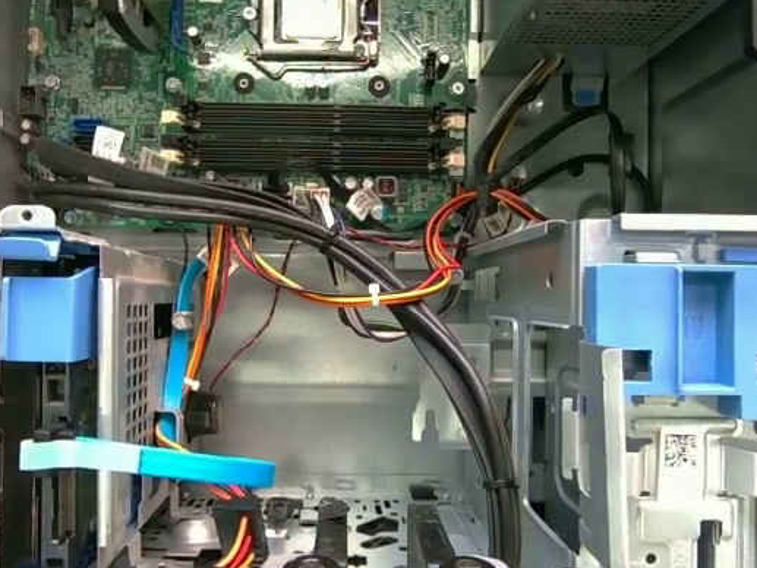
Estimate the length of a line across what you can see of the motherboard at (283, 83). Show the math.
Physical size: about 24.4 cm
Edges: (28, 83), (469, 83)
Apparent size = 469 - 28 = 441 px
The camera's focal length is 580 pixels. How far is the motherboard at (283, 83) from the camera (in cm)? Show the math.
Distance = focal length * physical size / apparent size = 580 * 24.4 / 441 = 32.1 cm
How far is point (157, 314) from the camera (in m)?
0.24
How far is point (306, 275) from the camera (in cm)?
33.6
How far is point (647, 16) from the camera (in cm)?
26.2
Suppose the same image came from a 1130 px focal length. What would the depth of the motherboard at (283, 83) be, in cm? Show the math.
Distance = focal length * physical size / apparent size = 1130 * 24.4 / 441 = 62.5 cm
